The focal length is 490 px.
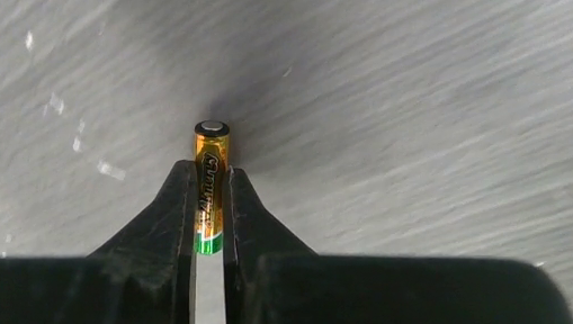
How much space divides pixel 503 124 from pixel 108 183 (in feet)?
0.409

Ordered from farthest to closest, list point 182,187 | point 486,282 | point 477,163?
point 477,163 > point 182,187 > point 486,282

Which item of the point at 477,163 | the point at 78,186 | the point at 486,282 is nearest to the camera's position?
the point at 486,282

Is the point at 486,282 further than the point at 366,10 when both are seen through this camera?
No

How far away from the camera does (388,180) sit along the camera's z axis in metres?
0.150

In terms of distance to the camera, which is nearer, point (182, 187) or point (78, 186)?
point (182, 187)

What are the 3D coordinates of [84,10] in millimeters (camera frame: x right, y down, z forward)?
(-59, -44, 133)

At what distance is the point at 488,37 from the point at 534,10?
0.037 ft

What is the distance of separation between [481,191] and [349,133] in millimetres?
41

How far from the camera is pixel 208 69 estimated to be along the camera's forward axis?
0.138 meters

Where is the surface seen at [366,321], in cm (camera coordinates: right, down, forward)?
(0.5, 1.0, 3.4)

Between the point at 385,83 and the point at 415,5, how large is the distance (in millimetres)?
22

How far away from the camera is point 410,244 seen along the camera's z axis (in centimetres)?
16.1

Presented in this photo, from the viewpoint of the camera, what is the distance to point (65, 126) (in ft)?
0.512

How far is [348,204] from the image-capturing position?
0.156 metres

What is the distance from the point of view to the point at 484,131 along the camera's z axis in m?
0.138

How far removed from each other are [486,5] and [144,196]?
119 mm

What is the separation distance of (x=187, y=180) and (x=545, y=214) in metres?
0.101

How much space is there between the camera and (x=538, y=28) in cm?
12.2

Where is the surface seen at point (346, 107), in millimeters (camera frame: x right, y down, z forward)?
(16, -15, 139)

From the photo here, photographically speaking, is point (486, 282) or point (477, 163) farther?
point (477, 163)

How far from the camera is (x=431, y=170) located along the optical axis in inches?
5.75

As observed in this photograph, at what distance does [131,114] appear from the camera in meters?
0.150
